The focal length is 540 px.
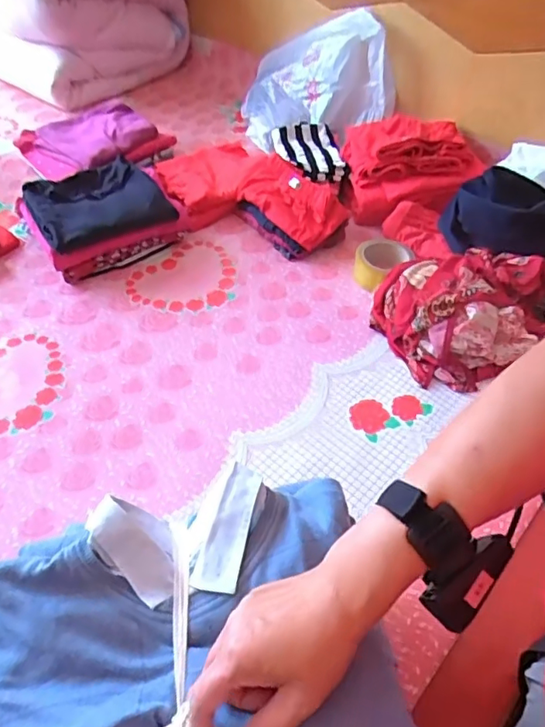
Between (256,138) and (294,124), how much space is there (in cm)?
13.1

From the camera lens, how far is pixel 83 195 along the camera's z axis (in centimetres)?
91.5

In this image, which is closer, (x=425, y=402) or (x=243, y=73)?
(x=425, y=402)

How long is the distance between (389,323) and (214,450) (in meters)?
0.336

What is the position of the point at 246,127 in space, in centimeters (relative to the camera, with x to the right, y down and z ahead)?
(-5.8, -52.5, 119.9)

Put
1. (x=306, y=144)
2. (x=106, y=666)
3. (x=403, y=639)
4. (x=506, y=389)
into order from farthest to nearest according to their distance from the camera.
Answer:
(x=306, y=144), (x=403, y=639), (x=106, y=666), (x=506, y=389)

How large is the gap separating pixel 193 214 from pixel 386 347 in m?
0.425

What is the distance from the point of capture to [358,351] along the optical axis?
2.687 feet

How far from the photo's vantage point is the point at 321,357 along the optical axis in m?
0.807

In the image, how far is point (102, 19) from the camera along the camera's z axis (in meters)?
1.179

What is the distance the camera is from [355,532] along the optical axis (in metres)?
0.375

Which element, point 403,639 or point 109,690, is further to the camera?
point 403,639

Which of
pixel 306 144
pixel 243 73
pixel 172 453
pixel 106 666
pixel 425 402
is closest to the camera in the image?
pixel 106 666

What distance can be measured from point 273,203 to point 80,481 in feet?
1.849

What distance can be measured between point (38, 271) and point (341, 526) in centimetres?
69.2

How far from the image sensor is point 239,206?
0.998 metres

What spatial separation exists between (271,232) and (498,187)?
370mm

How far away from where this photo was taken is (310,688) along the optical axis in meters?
0.333

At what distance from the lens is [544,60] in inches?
36.41

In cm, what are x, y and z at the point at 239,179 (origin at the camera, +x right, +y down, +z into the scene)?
(-6.1, -34.2, 100.0)

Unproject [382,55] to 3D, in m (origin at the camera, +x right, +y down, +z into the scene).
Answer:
(0.213, -0.597, 1.045)

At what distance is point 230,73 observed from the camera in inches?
52.62

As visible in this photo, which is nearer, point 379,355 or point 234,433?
point 234,433
